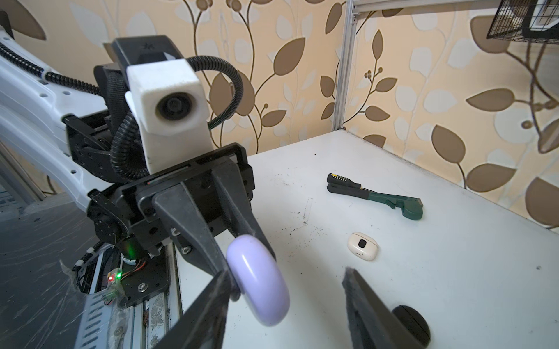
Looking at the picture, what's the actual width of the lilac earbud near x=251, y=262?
About 23 mm

